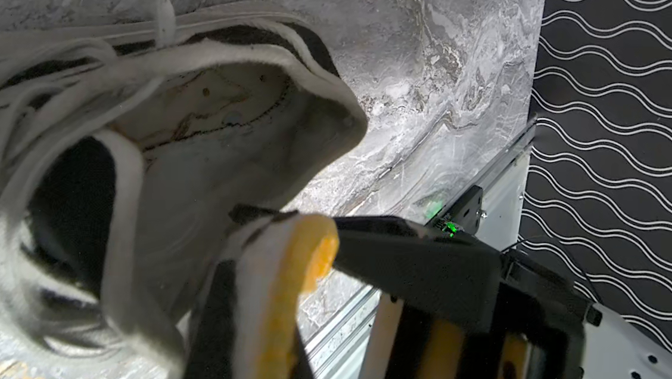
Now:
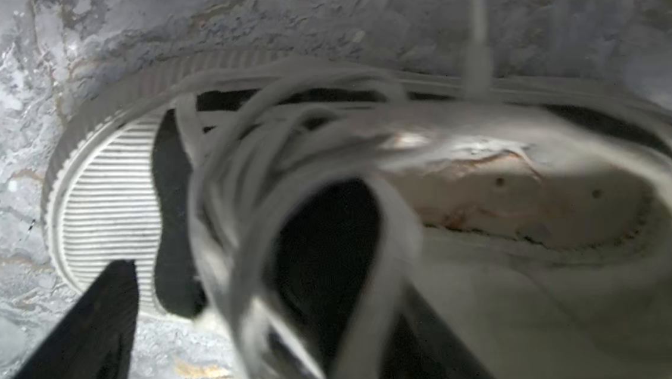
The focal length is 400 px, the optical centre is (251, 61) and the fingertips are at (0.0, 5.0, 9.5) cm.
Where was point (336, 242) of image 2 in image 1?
[80, 194]
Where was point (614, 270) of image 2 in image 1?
[278, 121]
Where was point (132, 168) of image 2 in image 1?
out of view
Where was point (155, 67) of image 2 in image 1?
out of view
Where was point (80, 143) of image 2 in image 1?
out of view
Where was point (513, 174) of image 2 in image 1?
[212, 83]
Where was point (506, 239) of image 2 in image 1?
[216, 130]
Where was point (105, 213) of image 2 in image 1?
out of view
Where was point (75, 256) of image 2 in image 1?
out of view
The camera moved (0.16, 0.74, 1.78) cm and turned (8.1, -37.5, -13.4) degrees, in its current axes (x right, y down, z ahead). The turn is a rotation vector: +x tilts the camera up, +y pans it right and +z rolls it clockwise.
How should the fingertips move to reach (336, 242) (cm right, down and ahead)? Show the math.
Same point in image 1: (80, 194)
Lens distortion: small, but non-square pixels can throw off triangulation
Estimated depth ~ 8.3 cm
Right of the camera ~ 1.8 cm
Down from the camera ~ 3.5 cm
Offset = (right, down, depth) - fingertips = (1.8, 3.5, 8.3) - (0.0, 5.0, 9.5) = (1.8, -1.5, -1.2) cm
Between the fingers? no
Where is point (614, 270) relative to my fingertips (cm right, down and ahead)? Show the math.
Same point in image 1: (278, 121)
Lens distortion: small
Without the rotation = (278, 121) rotated by (-8.1, 37.5, 13.4) degrees = (577, 257)
Parallax in x = 577 - 614 = -37 px
Pixels from centre = 577 - 251 = 326 px
Depth = (focal length * move right - pixels from centre * move ahead) / parallax = (400 * 0.16 - 326 * 1.78) / (-37) = (64 - 580.28) / (-37) = -516.28 / (-37) = 14.0 cm
Right of the camera ~ 12.7 cm
Down from the camera ~ 6.8 cm
Offset = (right, down, depth) - fingertips = (12.7, 6.8, 14.0) - (0.0, 5.0, 9.5) = (12.7, 1.8, 4.5) cm
Between the fingers? no
